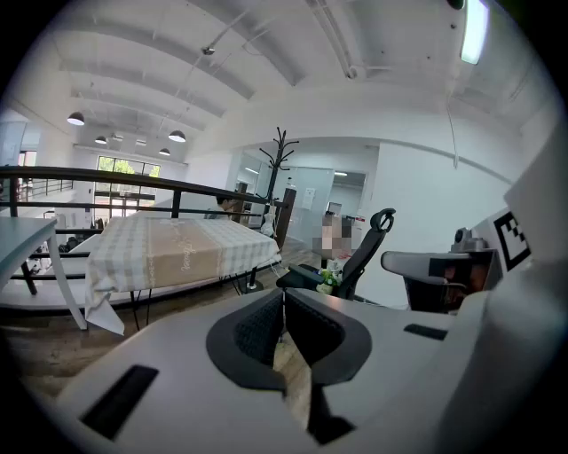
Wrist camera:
The depth of the point at (238, 291) is 1.33 m.
The depth of the point at (250, 197) is 1.46 m.
The depth of the point at (170, 223) is 0.72 m.
The depth of the point at (170, 280) is 0.44 m.
The depth of the point at (371, 183) is 2.96 m.
The depth of the point at (238, 283) is 1.46 m.
The range from the camera to the point at (285, 254) is 2.71 m.
Going straight from the point at (238, 283) to the point at (170, 223) covers 1.03 m.
